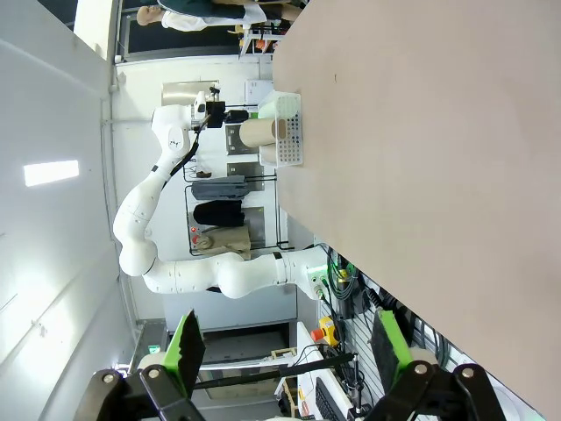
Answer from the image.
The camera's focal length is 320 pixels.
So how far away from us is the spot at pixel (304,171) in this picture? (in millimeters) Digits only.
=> 846
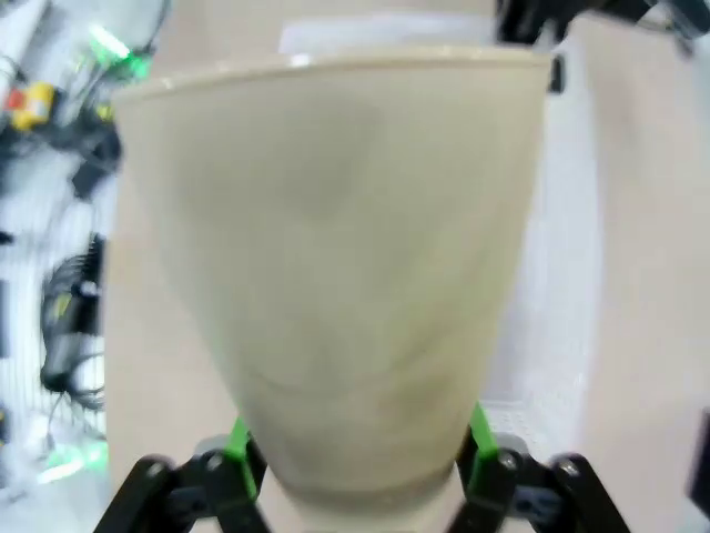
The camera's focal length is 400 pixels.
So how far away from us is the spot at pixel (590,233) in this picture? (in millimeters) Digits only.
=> 288
